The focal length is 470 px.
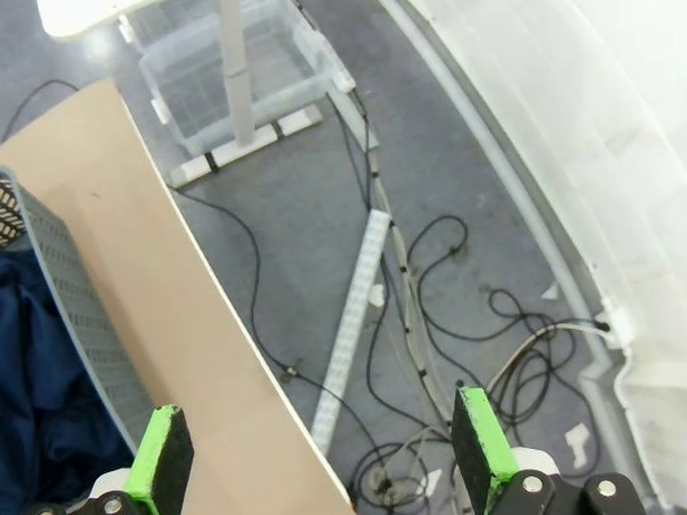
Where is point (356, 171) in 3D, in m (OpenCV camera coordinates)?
(0.040, -0.268, 1.454)

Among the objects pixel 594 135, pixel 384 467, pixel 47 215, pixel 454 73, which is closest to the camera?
pixel 47 215

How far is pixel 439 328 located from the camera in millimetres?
1385

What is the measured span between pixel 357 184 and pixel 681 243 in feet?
3.116

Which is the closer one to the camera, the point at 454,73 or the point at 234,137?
the point at 234,137

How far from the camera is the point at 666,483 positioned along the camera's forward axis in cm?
119.7

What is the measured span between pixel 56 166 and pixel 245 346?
306 mm

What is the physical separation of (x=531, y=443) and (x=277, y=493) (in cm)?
118.1

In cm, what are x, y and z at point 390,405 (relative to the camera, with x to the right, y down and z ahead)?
(13.6, 43.1, 132.5)

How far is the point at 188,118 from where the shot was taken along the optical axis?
1.425 metres

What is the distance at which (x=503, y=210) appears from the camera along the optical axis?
4.865 ft

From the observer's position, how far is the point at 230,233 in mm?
1375

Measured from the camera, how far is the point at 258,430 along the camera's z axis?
1.454 ft

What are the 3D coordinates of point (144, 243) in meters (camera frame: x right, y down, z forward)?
(-0.209, -0.016, 0.465)

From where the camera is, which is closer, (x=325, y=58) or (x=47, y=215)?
(x=47, y=215)

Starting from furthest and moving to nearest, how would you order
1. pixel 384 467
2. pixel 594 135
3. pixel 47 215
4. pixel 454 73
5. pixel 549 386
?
1. pixel 454 73
2. pixel 549 386
3. pixel 384 467
4. pixel 594 135
5. pixel 47 215

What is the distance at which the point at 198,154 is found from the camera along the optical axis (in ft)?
4.449

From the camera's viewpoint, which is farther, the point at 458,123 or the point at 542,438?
the point at 458,123

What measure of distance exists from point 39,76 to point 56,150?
4.433ft

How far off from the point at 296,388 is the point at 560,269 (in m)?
0.930

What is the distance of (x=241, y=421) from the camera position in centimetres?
44.3

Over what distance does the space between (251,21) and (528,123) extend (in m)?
0.966

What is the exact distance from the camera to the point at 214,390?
1.462ft
